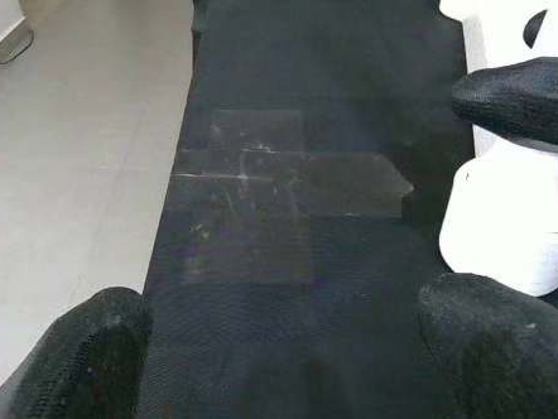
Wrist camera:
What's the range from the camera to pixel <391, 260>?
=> 0.244 metres
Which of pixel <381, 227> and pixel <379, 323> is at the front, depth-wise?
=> Pixel <379, 323>
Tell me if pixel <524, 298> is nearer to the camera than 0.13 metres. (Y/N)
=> Y
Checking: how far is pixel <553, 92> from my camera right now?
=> 0.153 metres
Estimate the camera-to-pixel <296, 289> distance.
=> 0.229 metres
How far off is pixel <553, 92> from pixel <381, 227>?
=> 0.118 metres
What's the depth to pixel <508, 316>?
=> 0.078 metres
